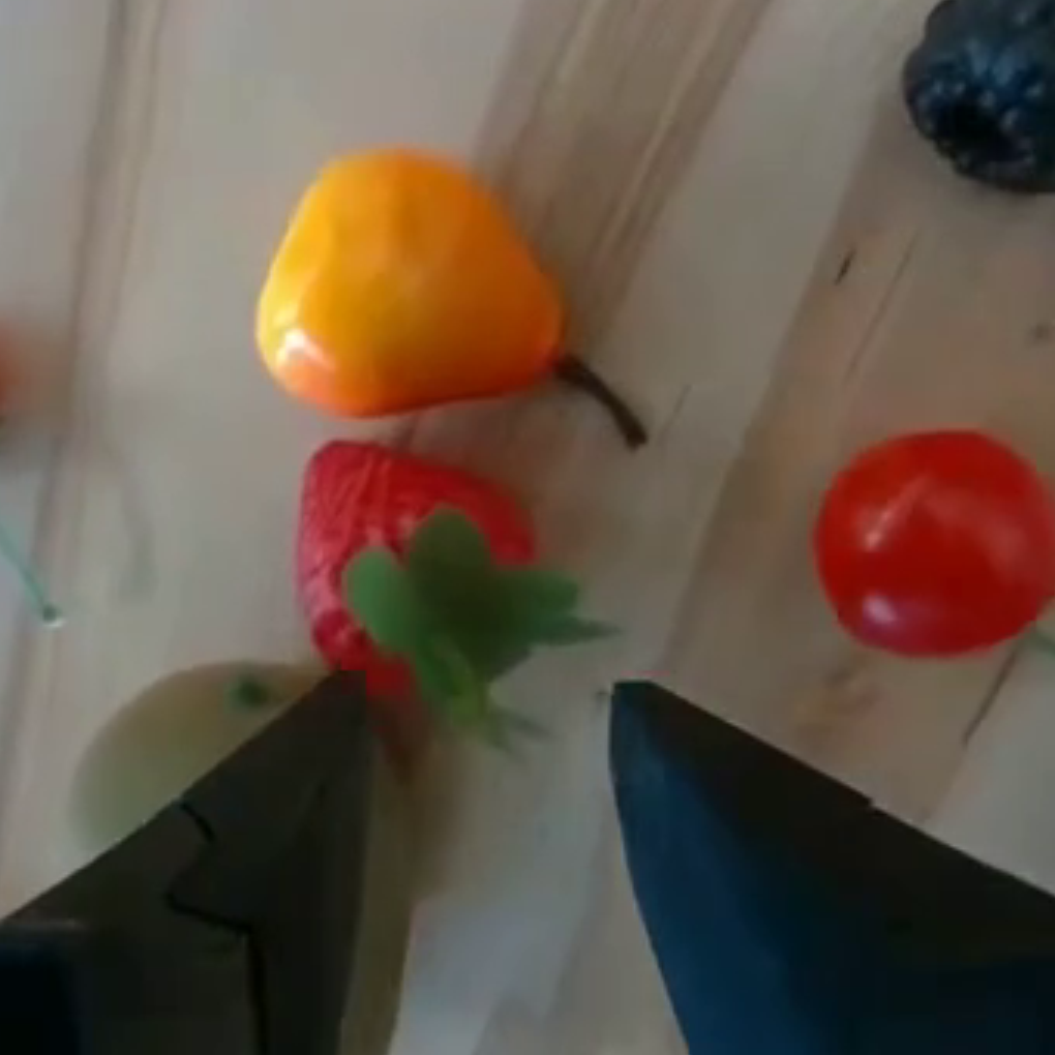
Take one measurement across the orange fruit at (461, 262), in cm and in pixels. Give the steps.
Actual size ≈ 2.7 cm
Edges: (448, 405), (471, 171)
Size in the image = √((471 − 448)² + (405 − 171)²) = 235 px
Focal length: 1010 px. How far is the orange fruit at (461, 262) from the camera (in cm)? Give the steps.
Depth = focal length × actual size ÷ size in the image = 1010 × 2.7 ÷ 235 = 11.6 cm
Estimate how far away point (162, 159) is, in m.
0.141
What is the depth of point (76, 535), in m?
0.165
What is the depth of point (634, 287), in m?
0.126
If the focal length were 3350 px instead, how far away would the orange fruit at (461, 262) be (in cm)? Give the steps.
Depth = focal length × actual size ÷ size in the image = 3350 × 2.7 ÷ 235 = 38.5 cm
